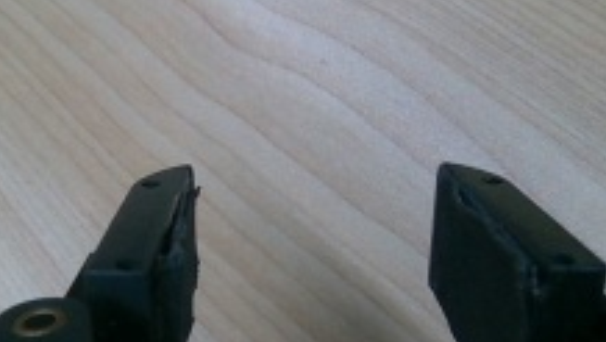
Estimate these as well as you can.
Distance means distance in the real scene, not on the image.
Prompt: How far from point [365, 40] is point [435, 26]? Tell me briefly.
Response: Somewhere around 0.018 m.

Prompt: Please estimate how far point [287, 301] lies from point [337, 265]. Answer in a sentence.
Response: It's about 0.014 m.

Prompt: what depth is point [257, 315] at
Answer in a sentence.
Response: The camera is 0.134 m from point [257, 315].

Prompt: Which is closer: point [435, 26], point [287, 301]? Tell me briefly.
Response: Looks like point [287, 301].

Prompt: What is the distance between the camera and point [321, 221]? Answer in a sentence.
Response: The depth is 0.141 m.

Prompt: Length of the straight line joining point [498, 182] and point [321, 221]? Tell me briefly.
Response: Around 0.054 m.

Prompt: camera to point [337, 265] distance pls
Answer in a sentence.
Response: It's 0.137 m away.

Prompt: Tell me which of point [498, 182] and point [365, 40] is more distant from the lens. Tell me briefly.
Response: Point [365, 40], by depth.

